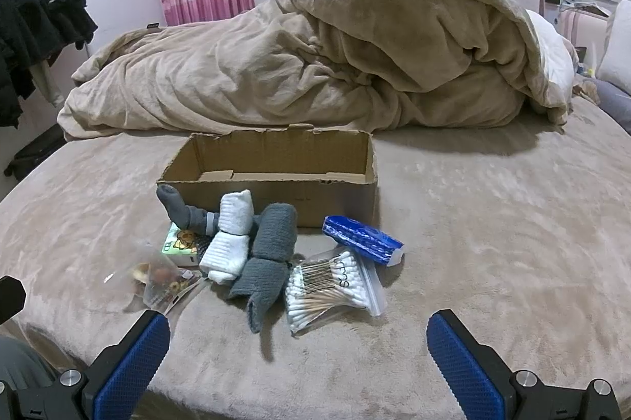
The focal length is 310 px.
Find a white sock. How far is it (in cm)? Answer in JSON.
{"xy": [236, 219], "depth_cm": 29.0}
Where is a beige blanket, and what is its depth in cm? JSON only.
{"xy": [394, 33], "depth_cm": 38.3}
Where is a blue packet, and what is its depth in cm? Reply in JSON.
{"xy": [366, 239], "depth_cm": 28.1}
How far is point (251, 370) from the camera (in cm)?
24.9
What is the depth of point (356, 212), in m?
0.34
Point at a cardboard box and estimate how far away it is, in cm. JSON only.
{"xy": [275, 161], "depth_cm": 43.9}
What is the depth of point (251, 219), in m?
0.30
